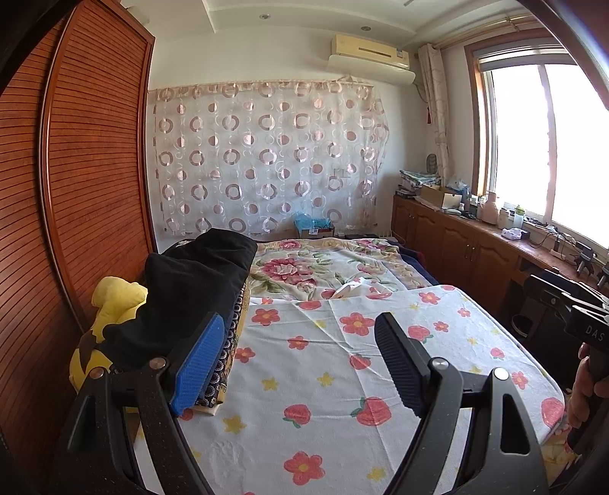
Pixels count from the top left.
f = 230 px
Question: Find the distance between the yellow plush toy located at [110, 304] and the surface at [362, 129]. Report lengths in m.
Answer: approximately 2.219 m

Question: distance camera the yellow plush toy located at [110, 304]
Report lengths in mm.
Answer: approximately 416 mm

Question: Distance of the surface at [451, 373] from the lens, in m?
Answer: approximately 0.063 m

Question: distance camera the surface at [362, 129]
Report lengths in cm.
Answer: approximately 190.4 cm

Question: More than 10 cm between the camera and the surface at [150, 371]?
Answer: nope

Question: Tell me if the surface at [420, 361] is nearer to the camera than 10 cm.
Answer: yep

